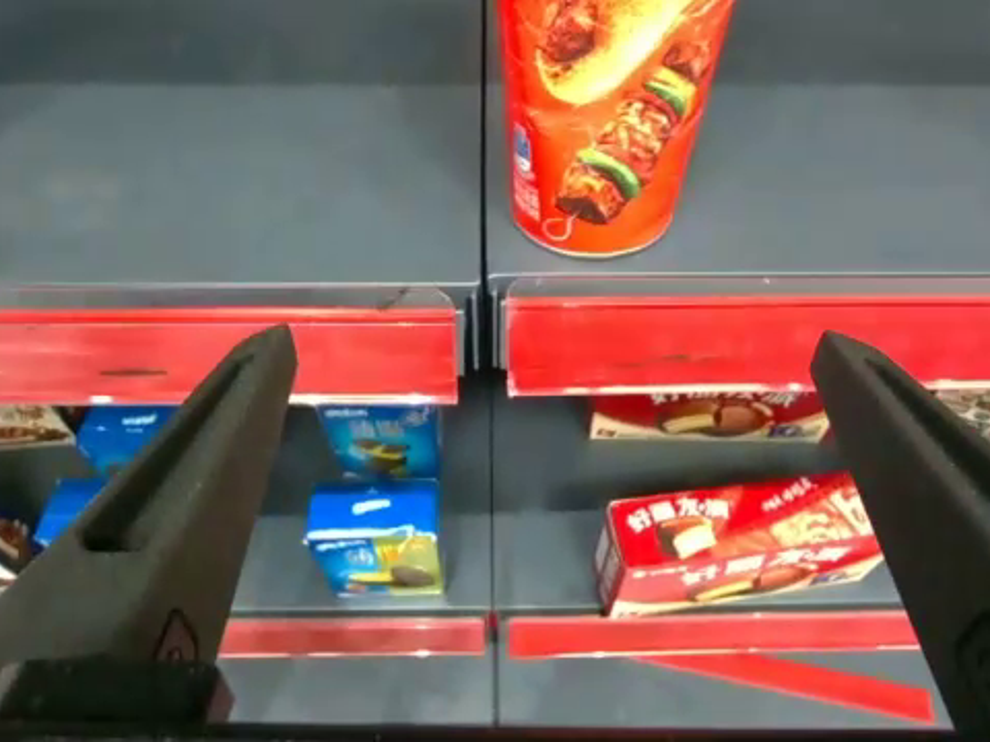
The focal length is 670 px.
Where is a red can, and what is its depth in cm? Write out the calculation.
Position in the image: (607, 114)
Edge pixels: (508, 128), (696, 128)
Size in the image = 696 - 508 = 188 px
True size ≈ 6.4 cm
Depth = focal length * true size / size in the image = 670 * 6.4 / 188 = 22.8 cm
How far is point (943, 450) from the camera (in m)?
0.093
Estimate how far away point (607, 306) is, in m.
0.247
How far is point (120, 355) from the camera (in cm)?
25.6
